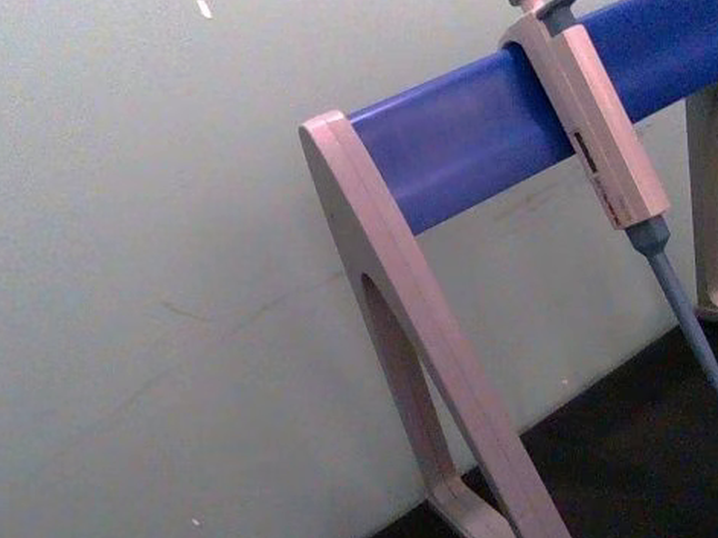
The depth at the surface at (659, 503) is 34.4cm.
The depth at the surface at (314, 246) is 41.8cm.
The depth at the surface at (95, 453) is 39.7cm.
The depth at the surface at (83, 311) is 38.0cm.
